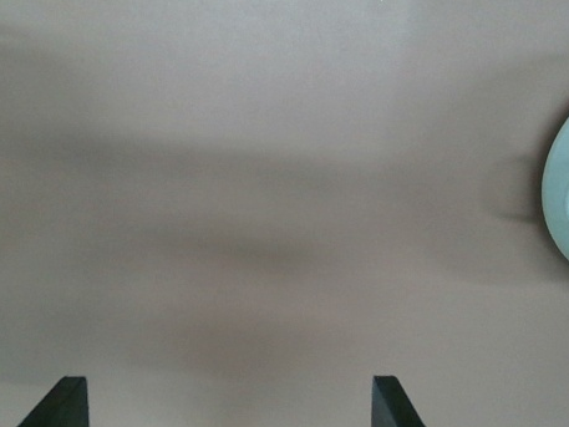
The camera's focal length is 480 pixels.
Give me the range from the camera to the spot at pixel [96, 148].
The scene depth at the spot at pixel [96, 148] is 50.0 cm.
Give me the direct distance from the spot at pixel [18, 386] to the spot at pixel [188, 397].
In the real scene, the spot at pixel [18, 386] and the spot at pixel [188, 397] are separated by 21.0 cm, point to point.
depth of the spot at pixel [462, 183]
From where the picture was taken, the spot at pixel [462, 183] is about 53.6 cm away.
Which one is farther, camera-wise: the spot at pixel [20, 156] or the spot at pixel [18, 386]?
Comparing how far the spot at pixel [20, 156] and the spot at pixel [18, 386] are from the camera, the farther is the spot at pixel [18, 386].
